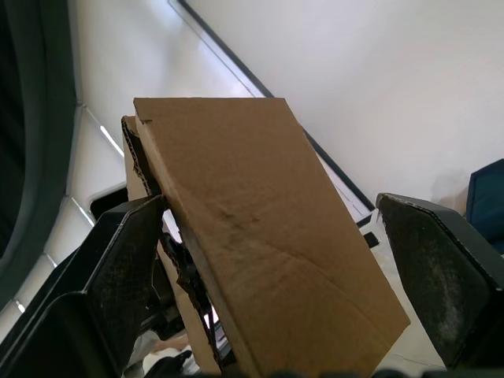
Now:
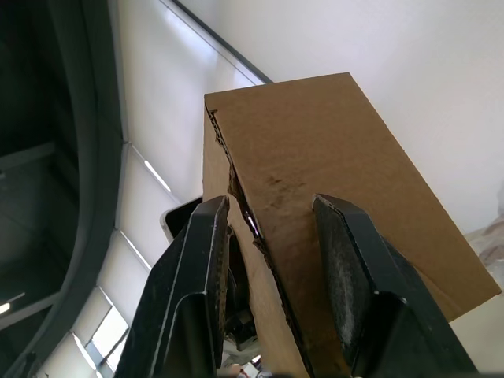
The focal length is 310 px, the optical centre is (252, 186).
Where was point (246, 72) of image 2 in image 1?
[211, 43]
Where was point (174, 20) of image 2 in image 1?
out of view
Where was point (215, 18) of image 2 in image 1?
out of view
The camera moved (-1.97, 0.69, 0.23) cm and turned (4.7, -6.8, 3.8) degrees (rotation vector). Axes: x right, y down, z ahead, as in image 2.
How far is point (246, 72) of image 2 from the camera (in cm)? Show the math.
In image 1: (211, 43)
Lens distortion: small
Without the rotation = (211, 43) rotated by (-4.7, 6.8, -3.8) degrees = (241, 76)
Parallax in x = 241 - 246 = -5 px, too small to triangulate
Estimated depth ≈ 93.5 cm
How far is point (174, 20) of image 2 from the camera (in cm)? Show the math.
In image 1: out of view, so can't triangulate
Estimated depth ≈ 98.9 cm
